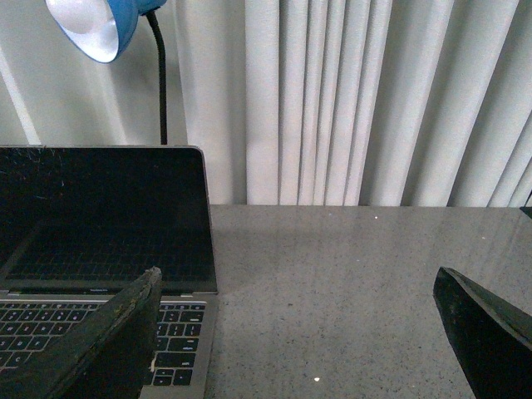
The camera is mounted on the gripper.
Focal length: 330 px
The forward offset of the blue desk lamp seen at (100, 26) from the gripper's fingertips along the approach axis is 326 millimeters.
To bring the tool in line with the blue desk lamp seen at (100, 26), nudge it left.
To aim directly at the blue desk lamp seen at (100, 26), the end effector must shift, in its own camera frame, up.
